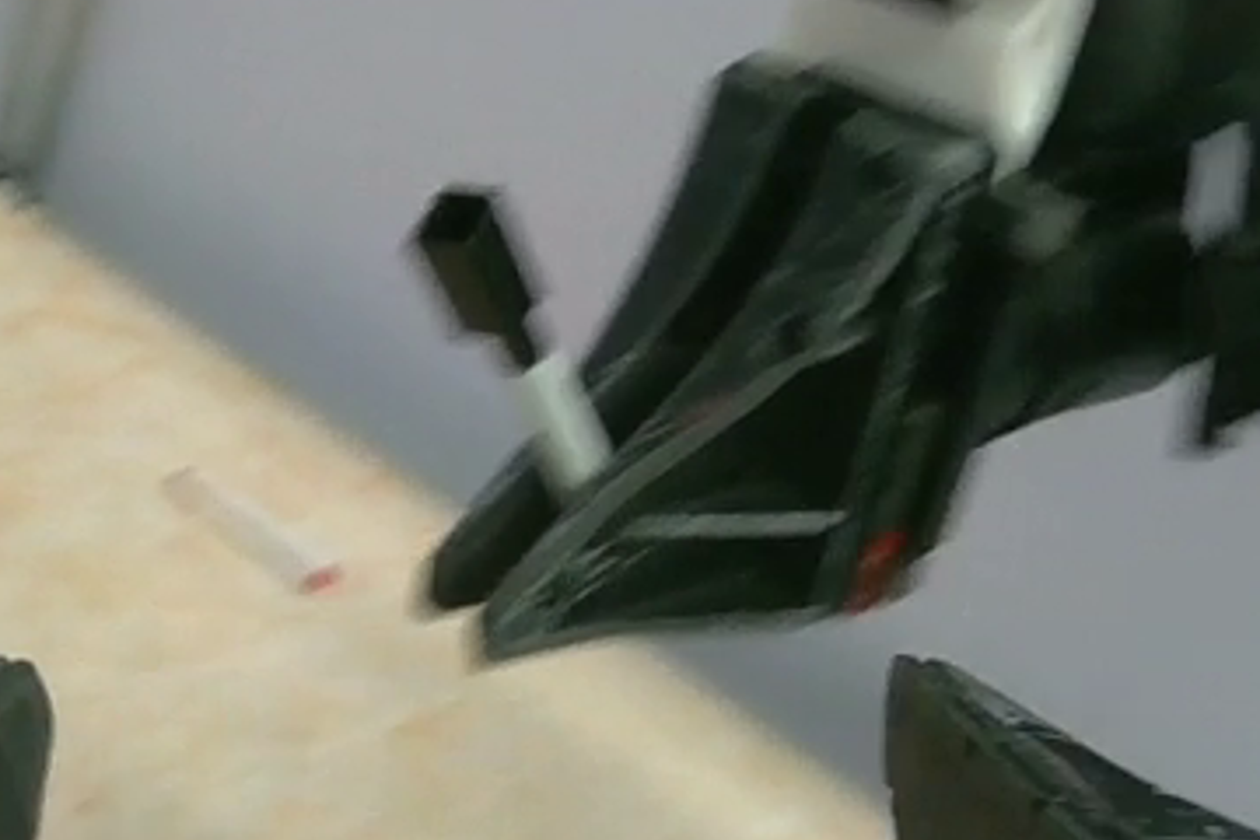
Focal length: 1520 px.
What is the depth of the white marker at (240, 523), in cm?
70.1
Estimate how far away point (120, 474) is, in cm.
66.8
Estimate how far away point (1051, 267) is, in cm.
28.9
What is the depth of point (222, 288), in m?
0.889
